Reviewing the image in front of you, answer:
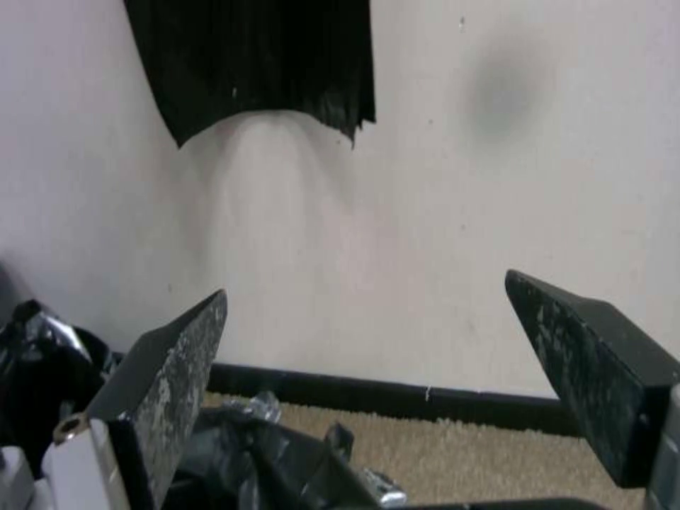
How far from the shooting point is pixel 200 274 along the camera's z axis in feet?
1.770

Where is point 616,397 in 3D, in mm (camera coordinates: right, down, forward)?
(63, 24, 77)

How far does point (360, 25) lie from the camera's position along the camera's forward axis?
0.266m

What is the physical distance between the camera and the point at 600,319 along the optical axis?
89mm

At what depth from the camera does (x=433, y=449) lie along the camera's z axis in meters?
0.526

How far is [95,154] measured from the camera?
1.539 feet

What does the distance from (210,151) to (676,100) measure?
0.546m

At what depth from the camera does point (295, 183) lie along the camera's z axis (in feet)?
1.511

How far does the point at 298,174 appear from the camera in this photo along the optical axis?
1.493 ft

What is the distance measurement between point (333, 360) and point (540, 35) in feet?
1.455

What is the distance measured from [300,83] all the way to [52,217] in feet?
1.431

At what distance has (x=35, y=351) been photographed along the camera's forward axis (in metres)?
0.436

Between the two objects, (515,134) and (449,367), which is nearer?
(515,134)

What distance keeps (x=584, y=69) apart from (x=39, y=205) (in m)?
0.736

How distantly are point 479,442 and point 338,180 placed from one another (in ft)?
1.203

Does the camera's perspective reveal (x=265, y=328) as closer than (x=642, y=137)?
No

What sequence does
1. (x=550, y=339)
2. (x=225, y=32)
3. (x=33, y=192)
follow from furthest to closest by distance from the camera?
(x=33, y=192)
(x=225, y=32)
(x=550, y=339)

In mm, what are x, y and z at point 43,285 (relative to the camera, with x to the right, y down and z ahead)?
(-501, 36, 581)

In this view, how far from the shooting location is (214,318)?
11.7 cm

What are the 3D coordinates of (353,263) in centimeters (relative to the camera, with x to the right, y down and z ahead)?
(2.1, 0.6, 50.4)

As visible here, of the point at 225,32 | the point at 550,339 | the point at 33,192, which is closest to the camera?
the point at 550,339

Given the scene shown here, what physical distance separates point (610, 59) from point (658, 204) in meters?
0.163

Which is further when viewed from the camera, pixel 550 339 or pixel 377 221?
pixel 377 221
